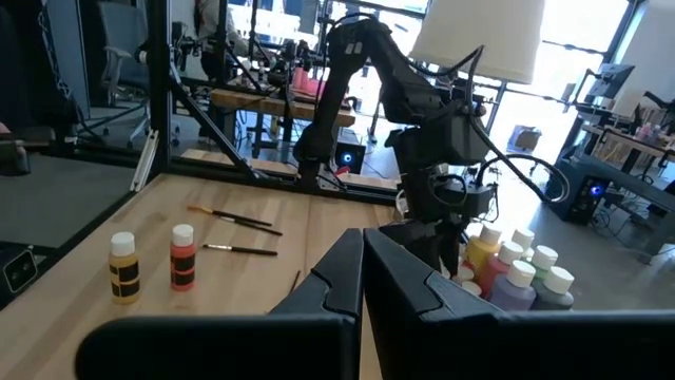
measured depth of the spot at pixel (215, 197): 77.0 cm
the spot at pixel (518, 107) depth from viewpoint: 442.6 cm
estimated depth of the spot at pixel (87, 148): 83.3 cm
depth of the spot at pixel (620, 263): 266.8 cm
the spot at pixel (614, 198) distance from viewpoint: 321.1 cm
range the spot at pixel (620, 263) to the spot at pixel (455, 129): 317.6 cm
